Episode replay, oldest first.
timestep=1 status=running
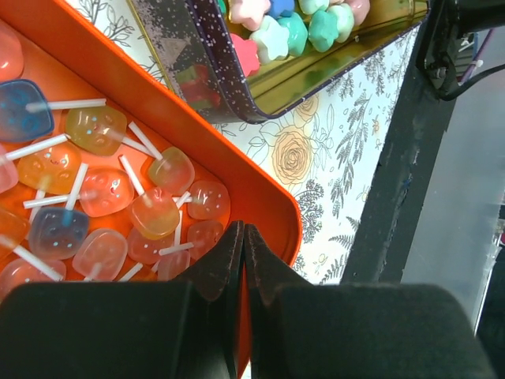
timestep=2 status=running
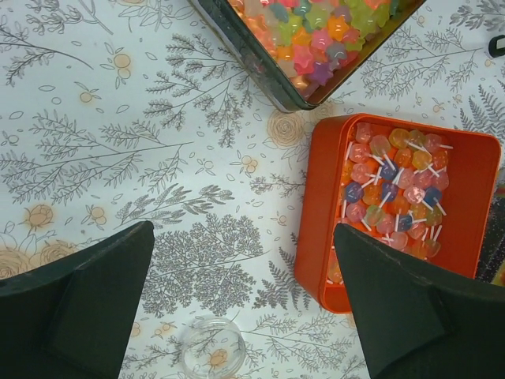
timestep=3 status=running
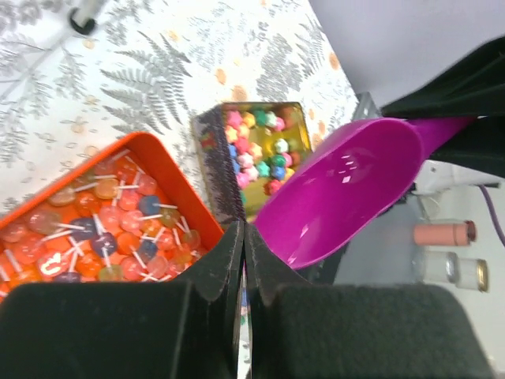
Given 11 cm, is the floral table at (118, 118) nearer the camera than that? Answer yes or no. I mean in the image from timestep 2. no
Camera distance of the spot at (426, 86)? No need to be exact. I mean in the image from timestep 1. approx. 33 cm
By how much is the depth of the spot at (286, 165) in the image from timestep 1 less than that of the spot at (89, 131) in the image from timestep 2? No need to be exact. 5 cm
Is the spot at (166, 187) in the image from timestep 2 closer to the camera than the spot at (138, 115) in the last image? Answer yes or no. yes
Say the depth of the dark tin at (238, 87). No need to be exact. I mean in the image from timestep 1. approx. 12 cm
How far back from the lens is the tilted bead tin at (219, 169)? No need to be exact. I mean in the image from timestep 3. approx. 36 cm
